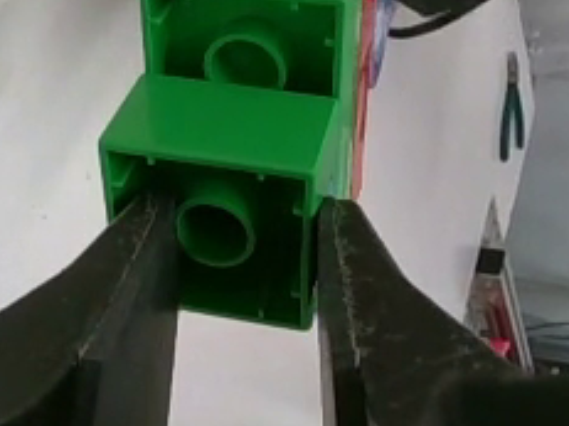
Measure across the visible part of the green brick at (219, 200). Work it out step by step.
True size ≈ 3.5 cm
Edge pixels: (204, 311), (235, 86)
Size in the image = sqrt((235 - 204)^2 + (311 - 86)^2) = 227 px
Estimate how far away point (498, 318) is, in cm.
103.2
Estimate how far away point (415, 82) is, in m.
0.77
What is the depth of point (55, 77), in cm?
37.0
